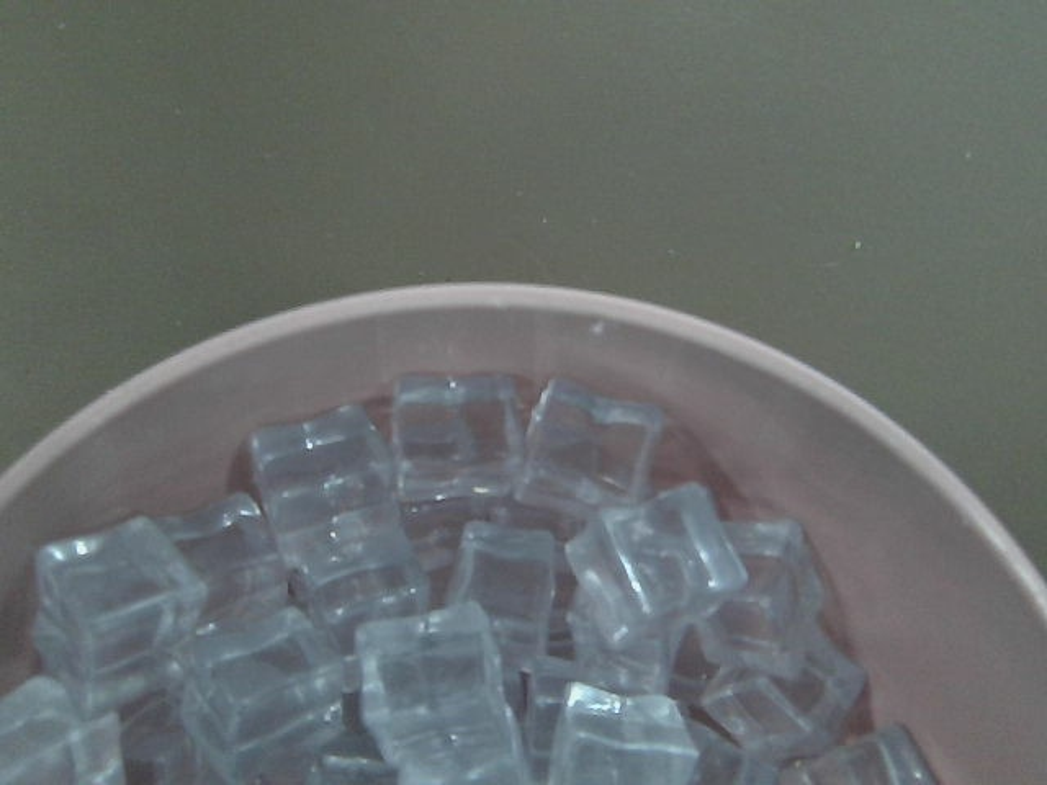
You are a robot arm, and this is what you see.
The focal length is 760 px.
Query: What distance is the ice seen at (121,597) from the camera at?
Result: 13.1 centimeters
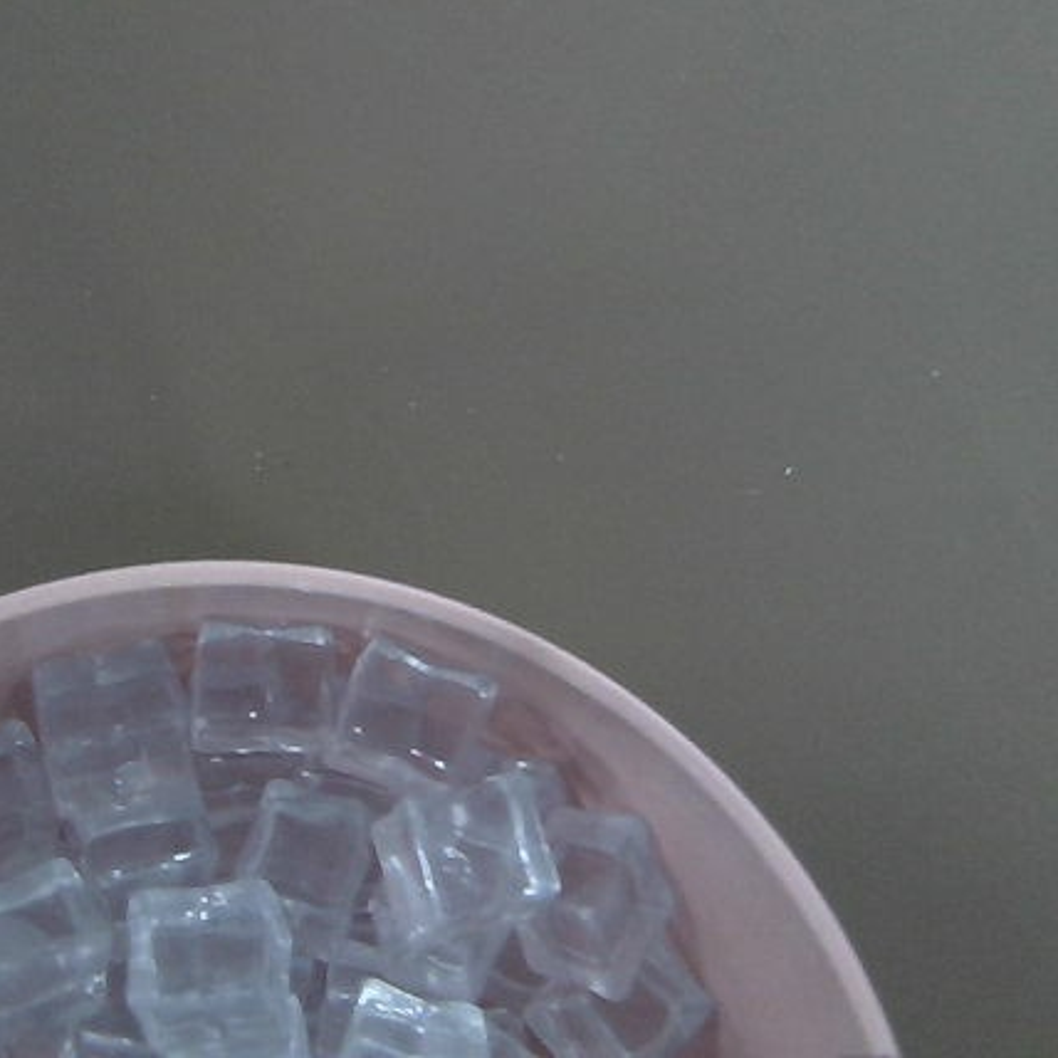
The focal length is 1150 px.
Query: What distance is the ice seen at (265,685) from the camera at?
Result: 20.5 centimeters
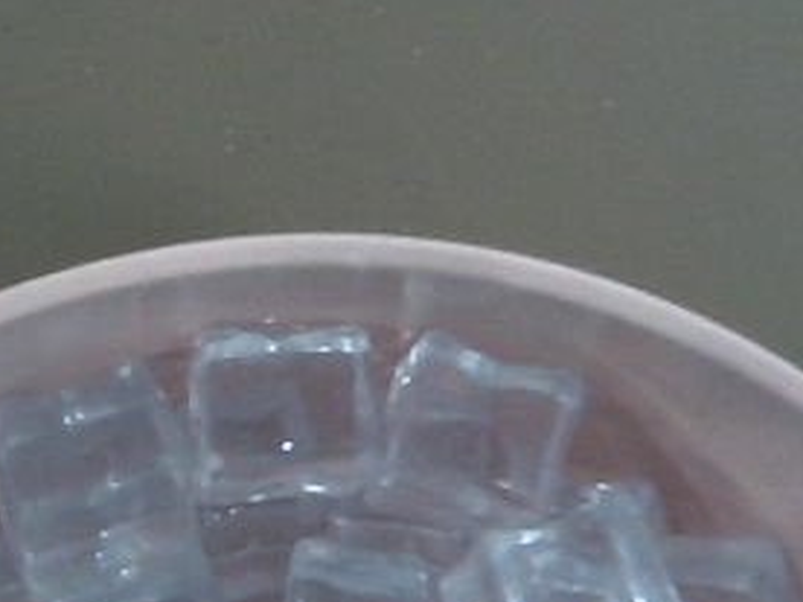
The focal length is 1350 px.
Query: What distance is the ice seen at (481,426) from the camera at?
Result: 18.7 centimeters
